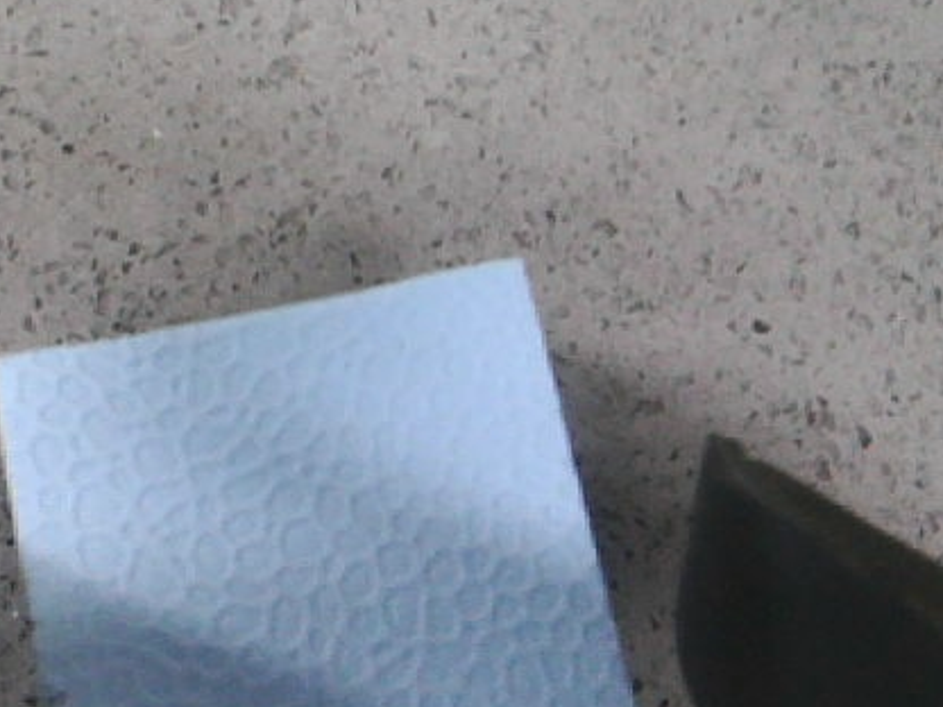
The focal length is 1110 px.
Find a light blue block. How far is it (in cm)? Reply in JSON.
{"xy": [325, 635], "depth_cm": 11.4}
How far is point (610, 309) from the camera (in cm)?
18.9
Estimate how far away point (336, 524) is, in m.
0.116
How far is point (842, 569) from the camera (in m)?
0.080
